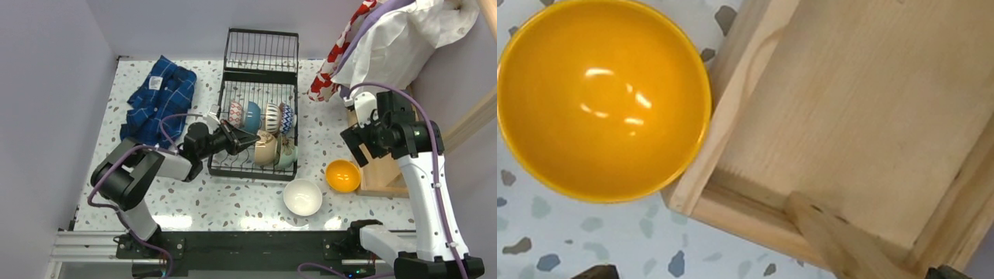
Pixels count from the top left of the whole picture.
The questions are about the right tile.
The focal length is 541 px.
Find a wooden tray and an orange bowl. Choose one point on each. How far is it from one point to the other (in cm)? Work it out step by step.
Wooden tray: at (942, 47), depth ≈ 39.5 cm
Orange bowl: at (603, 97), depth ≈ 31.6 cm
Difference across the image ≈ 23.1 cm
Depth difference = 39.5 − 31.6 = 7.9 cm
Distance = √(difference across the image² + depth difference²) = √(23.1² + 7.9²) = 24.4 cm
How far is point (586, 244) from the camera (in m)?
0.372
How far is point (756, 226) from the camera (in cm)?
34.9
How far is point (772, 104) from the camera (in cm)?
37.1
